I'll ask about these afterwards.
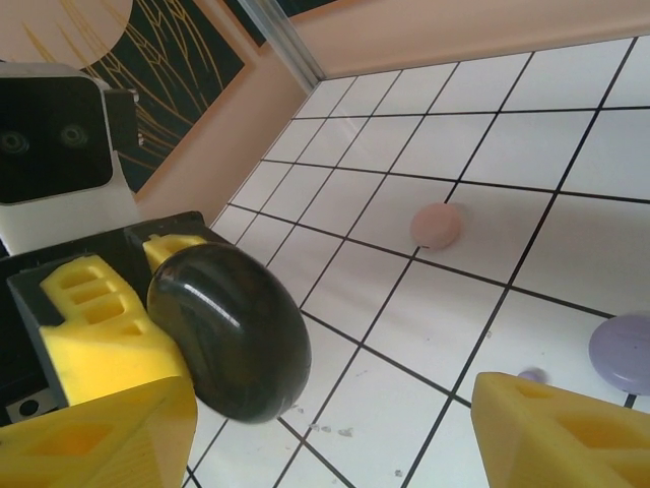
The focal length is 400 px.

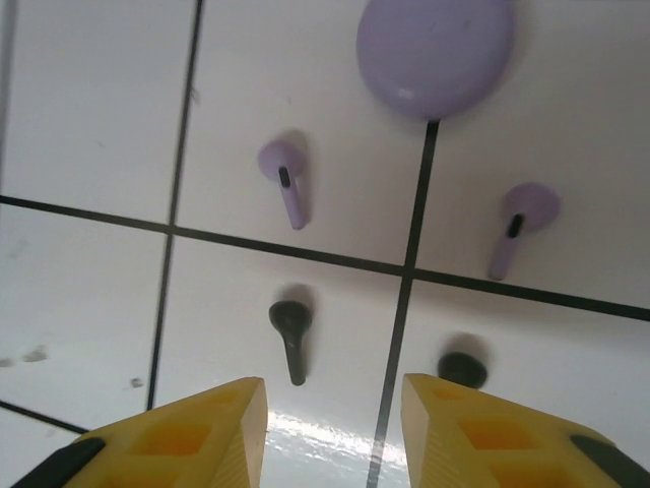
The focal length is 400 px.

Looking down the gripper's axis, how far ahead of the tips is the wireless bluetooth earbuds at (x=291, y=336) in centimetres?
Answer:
5.0 centimeters
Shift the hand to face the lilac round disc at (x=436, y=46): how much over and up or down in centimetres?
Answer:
right by 3.2 centimeters / up by 7.3 centimeters
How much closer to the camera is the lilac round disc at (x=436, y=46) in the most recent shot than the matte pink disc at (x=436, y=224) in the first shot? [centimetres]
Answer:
26.9 centimeters
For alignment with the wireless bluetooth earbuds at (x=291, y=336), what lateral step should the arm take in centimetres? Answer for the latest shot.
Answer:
left by 1.4 centimeters
